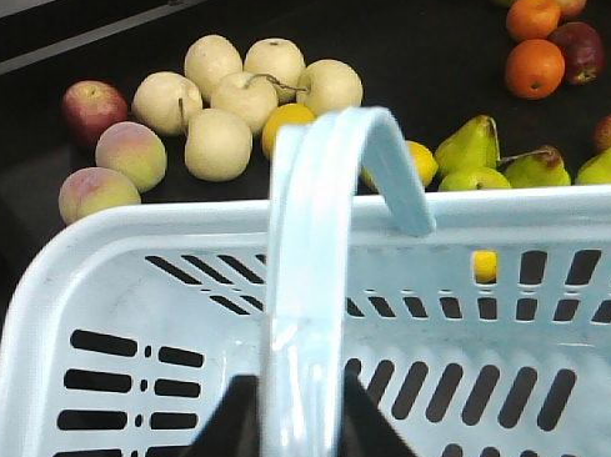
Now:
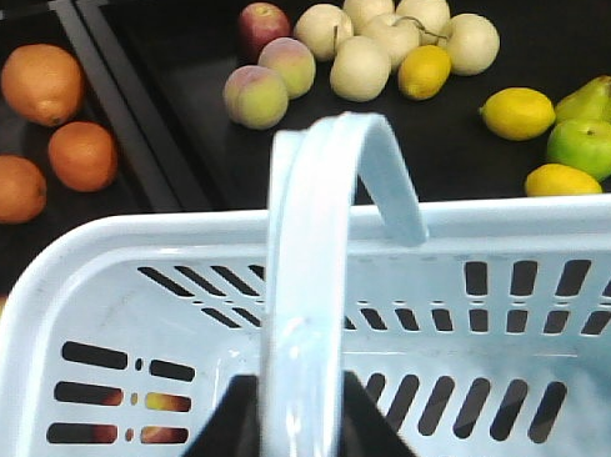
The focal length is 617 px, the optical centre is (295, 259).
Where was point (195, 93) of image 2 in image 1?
[25, 203]
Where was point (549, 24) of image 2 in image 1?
[406, 48]
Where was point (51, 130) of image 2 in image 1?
out of view
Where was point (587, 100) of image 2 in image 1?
[468, 145]
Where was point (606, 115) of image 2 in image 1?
[490, 159]
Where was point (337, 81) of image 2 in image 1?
[194, 163]
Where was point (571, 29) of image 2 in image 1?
[429, 51]
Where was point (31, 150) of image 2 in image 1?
out of view
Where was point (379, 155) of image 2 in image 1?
moved
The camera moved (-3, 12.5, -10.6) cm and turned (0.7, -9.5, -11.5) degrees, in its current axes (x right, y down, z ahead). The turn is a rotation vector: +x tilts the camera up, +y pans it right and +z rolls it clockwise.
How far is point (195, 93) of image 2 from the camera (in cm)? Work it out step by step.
In image 1: (25, 203)
Lens distortion: small
Corrected for the turn = (25, 203) rotated by (-0.7, 9.5, 11.5) degrees = (154, 173)
Shift in y = 173 - 93 = 80 px
Pixels from centre = 173 - 259 = -86 px
Depth = (focal length * move down - pixels from centre * move ahead) / shift = (617 * 12.5 - (-86) * (-10.6)) / 80 = (7712.5 - 911.6) / 80 = 6800.9 / 80 = 85.0 cm
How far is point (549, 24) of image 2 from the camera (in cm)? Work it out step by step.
In image 1: (406, 48)
Lens distortion: small
Corrected for the turn = (406, 48) rotated by (-0.7, 9.5, 11.5) degrees = (557, 84)
Shift in y = 84 - 24 = 60 px
Pixels from centre = 84 - 259 = -175 px
Depth = (focal length * move down - pixels from centre * move ahead) / shift = (617 * 12.5 - (-175) * (-10.6)) / 60 = (7712.5 - 1855) / 60 = 5857.5 / 60 = 97.6 cm
